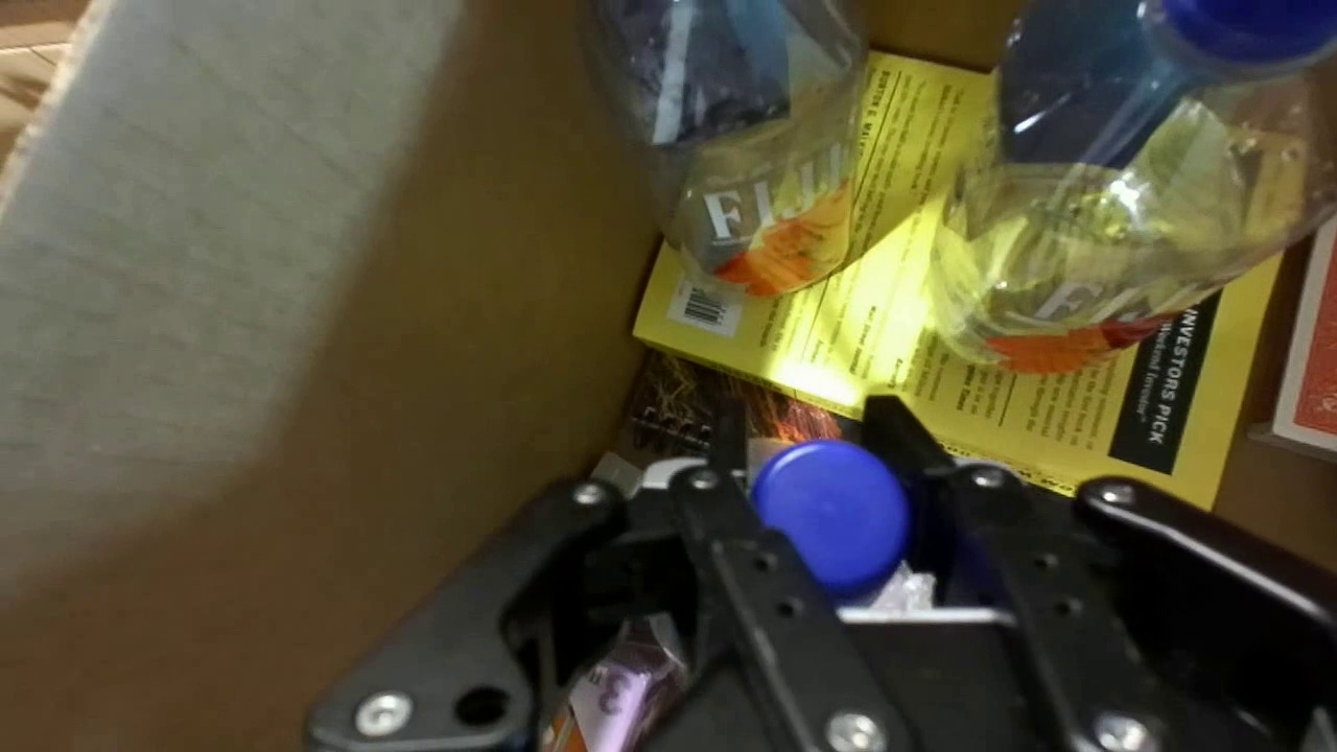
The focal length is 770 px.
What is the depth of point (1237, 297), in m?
0.250
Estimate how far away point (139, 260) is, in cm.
11.3
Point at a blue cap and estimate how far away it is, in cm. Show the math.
Position in the image: (828, 494)
Opposite edges: (785, 451), (893, 568)
Size in pixels = √((893 - 785)² + (568 - 451)²) = 159 px
Real size ≈ 3.1 cm
Distance = focal length × real size / size in pixels = 770 × 3.1 / 159 = 15.0 cm
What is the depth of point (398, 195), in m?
0.159
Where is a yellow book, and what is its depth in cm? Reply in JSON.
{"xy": [833, 343], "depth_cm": 27.8}
